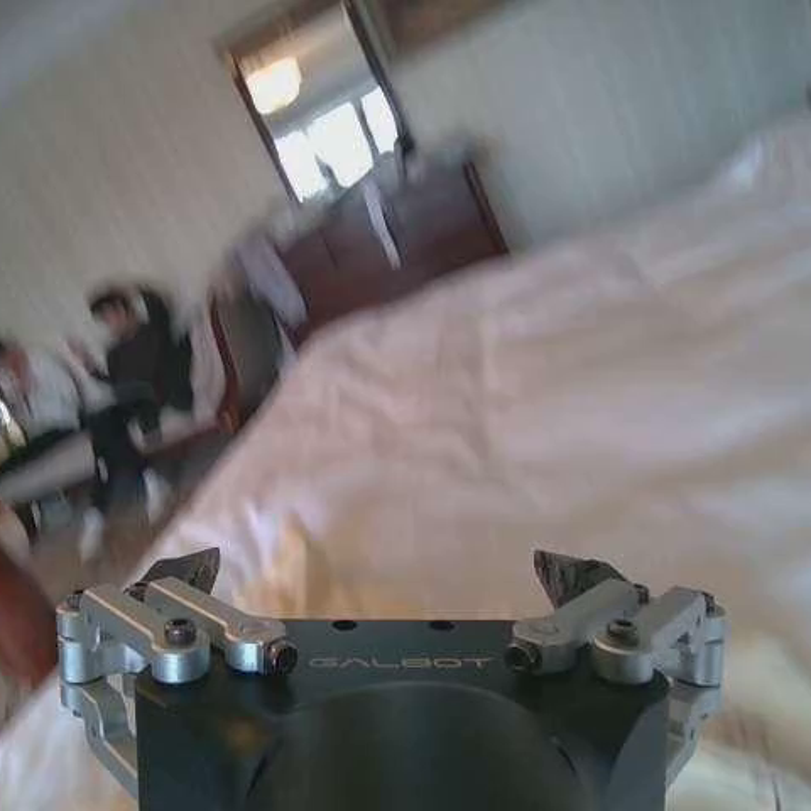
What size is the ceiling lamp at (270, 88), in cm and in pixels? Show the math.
Physical size ≈ 28.5 cm
Opposite edges: (251, 98), (301, 73)
Size in pixels = √((301 - 251)² + (98 - 73)²) = 56 px
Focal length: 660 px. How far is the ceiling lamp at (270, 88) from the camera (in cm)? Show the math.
Distance = focal length · physical size / size in pixels = 660 · 28.5 / 56 = 335.9 cm
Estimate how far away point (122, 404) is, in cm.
352.6
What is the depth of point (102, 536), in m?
3.327
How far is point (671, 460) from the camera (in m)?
0.568
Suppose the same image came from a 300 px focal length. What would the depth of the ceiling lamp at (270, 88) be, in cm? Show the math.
Distance = focal length · physical size / size in pixels = 300 · 28.5 / 56 = 152.7 cm
